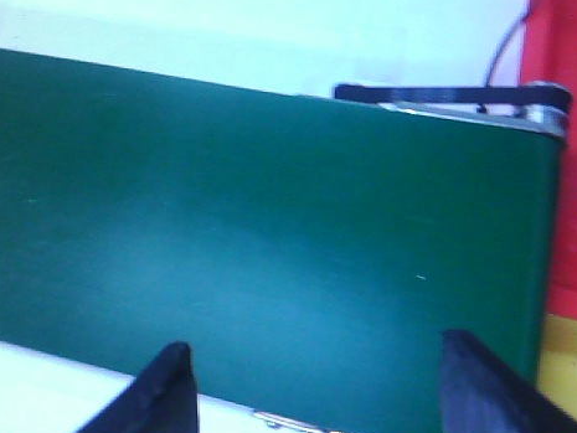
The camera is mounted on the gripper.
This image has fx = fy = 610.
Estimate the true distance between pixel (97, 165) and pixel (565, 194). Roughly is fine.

Somewhere around 10 inches.

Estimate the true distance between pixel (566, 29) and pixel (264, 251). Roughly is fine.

Somewhere around 9 inches.

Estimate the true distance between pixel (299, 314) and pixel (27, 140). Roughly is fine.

Somewhere around 7 inches.

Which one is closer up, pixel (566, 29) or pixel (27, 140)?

Pixel (27, 140) is closest.

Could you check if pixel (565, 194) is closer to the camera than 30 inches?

yes

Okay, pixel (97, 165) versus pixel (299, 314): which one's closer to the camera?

The closer one is pixel (299, 314).

